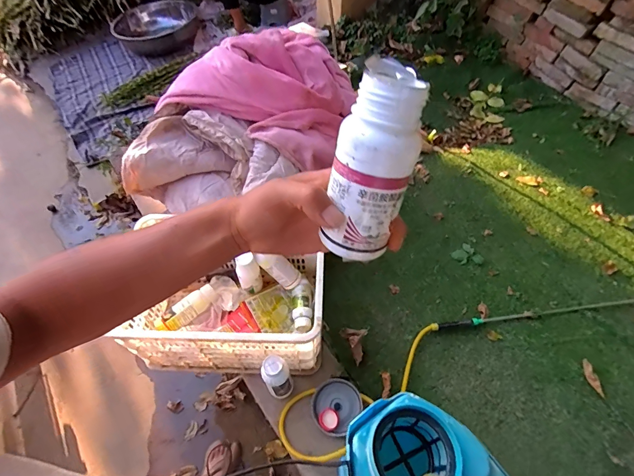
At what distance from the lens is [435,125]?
1958 millimetres

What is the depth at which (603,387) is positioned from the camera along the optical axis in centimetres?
103.9

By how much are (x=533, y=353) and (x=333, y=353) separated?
62.3 cm

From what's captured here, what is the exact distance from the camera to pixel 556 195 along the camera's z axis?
151.1 centimetres

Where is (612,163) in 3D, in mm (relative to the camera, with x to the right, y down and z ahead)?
(1374, -347, 1639)

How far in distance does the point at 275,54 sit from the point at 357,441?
44.74 inches

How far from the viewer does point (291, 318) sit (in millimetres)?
1091

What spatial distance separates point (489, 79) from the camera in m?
2.112

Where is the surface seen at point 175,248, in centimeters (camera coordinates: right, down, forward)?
(-12.3, 0.9, 30.8)

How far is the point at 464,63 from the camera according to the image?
218.3 cm

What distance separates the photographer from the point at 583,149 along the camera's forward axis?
170.6 cm

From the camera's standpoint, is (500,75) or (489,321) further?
(500,75)

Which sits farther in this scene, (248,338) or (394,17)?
(394,17)

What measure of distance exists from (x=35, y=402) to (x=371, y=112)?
181.9 centimetres

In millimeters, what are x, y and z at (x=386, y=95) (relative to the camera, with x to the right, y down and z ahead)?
(41, -84, 208)

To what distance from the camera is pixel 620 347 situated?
1.101m

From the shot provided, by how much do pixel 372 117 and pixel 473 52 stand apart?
7.896 ft

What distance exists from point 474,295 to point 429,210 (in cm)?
40.9

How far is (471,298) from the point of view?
3.927 feet

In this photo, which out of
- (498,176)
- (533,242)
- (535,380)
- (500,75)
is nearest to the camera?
(535,380)

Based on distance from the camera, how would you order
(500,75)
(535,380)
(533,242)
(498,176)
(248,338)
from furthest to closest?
1. (500,75)
2. (498,176)
3. (533,242)
4. (535,380)
5. (248,338)

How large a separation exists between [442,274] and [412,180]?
494 millimetres

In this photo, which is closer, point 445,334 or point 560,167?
point 445,334
